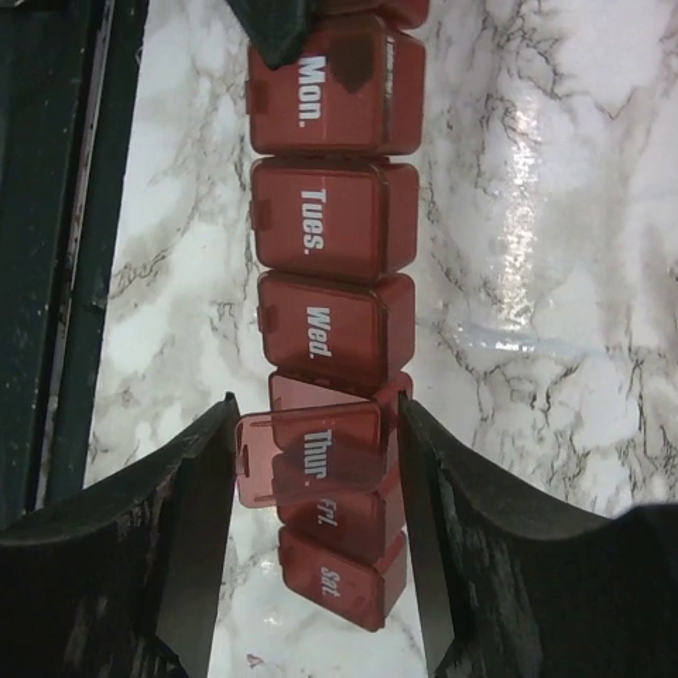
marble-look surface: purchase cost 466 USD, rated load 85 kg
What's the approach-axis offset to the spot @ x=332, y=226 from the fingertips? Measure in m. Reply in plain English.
Approx. 0.024 m.

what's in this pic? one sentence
A row of red day-labelled pill boxes on a marble-look surface, with the Thur. lid open between two dark gripper fingers.

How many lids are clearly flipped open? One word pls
One

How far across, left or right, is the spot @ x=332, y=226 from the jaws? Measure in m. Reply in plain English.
Roughly 0.005 m right.

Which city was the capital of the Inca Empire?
Cusco

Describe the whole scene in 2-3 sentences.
Red translucent boxes labelled with days of the week run down the middle of a white and grey marble-patterned surface. Two dark gripper fingers reach in from the bottom around the open Thur. lid. A dark green object with a lengthwise groove runs along the left side, and another dark piece pokes in at the top.

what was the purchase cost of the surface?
466 USD

